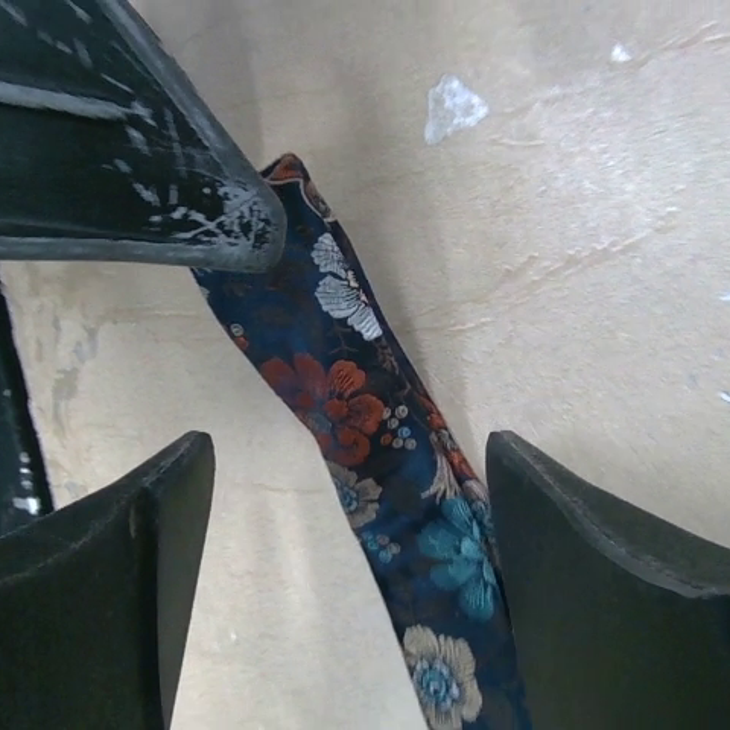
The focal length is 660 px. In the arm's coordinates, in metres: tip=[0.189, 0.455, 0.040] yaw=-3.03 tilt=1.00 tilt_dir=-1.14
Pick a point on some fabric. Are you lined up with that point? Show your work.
Fabric: at (301, 315)
Going straight down, the gripper lands at: (362, 441)
Error right in the image ≈ -0.008 m
Error up in the image ≈ 0.029 m
Image right, in the arm's axes = (cos(yaw), sin(yaw)) = (cos(-3.03), sin(-3.03)) = (-0.994, -0.111)
Image up, in the arm's axes = (-sin(yaw), cos(yaw)) = (0.111, -0.994)
Move = error right × image right + error up × image up = -0.008 × (-0.994, -0.111) + 0.029 × (0.111, -0.994) = (0.011, -0.028) m
New position = tip + move = (0.189, 0.455) + (0.011, -0.028) = (0.200, 0.427) m
Distance to move = √(0.011² + (-0.028)²) = 0.030 m
Lined up (within 0.02 m)? 0.030 ≥ 0.02, so no
